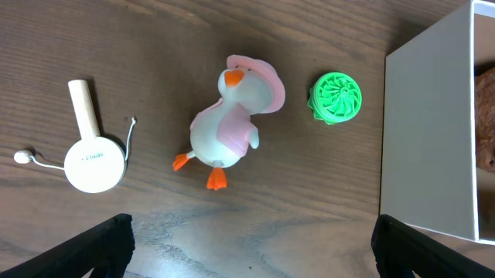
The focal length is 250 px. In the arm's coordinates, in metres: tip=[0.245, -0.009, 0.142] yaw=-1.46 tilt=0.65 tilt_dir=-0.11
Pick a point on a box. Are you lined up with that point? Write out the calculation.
Box: pixel (437, 190)
Spot straight below the gripper: (222, 200)
Gap right in the picture ≈ 0.165 m
Gap up in the picture ≈ 0.013 m
Picture right, in the arm's axes = (cos(yaw), sin(yaw)) = (cos(-1.46), sin(-1.46)) = (0.111, -0.994)
Picture up, in the arm's axes = (-sin(yaw), cos(yaw)) = (0.994, 0.111)
Move = gap right × picture right + gap up × picture up = 0.165 × (0.111, -0.994) + 0.013 × (0.994, 0.111) = (0.031, -0.163) m
Target = tip + move = (0.245, -0.009) + (0.031, -0.163) = (0.276, -0.172) m
Distance to move = √(0.031² + (-0.163)²) = 0.166 m
Lined up (within 0.02 m)? 0.166 ≥ 0.02, so no
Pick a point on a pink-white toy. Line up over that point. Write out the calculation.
Pink-white toy: pixel (224, 132)
Spot straight below the gripper: (222, 200)
Gap right in the picture ≈ -0.003 m
Gap up in the picture ≈ 0.058 m
Picture right, in the arm's axes = (cos(yaw), sin(yaw)) = (cos(-1.46), sin(-1.46)) = (0.111, -0.994)
Picture up, in the arm's axes = (-sin(yaw), cos(yaw)) = (0.994, 0.111)
Move = gap right × picture right + gap up × picture up = -0.003 × (0.111, -0.994) + 0.058 × (0.994, 0.111) = (0.057, 0.009) m
Target = tip + move = (0.245, -0.009) + (0.057, 0.009) = (0.302, 0.000) m
Distance to move = √(0.057² + 0.009²) = 0.058 m
Already lined up (within 0.02 m)? 0.058 ≥ 0.02, so no
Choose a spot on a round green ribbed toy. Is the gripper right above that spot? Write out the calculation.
Round green ribbed toy: pixel (334, 103)
Spot straight below the gripper: (222, 200)
Gap right in the picture ≈ 0.107 m
Gap up in the picture ≈ 0.098 m
Picture right, in the arm's axes = (cos(yaw), sin(yaw)) = (cos(-1.46), sin(-1.46)) = (0.111, -0.994)
Picture up, in the arm's axes = (-sin(yaw), cos(yaw)) = (0.994, 0.111)
Move = gap right × picture right + gap up × picture up = 0.107 × (0.111, -0.994) + 0.098 × (0.994, 0.111) = (0.109, -0.095) m
Target = tip + move = (0.245, -0.009) + (0.109, -0.095) = (0.354, -0.104) m
Distance to move = √(0.109² + (-0.095)²) = 0.145 m
Lined up (within 0.02 m)? 0.145 ≥ 0.02, so no
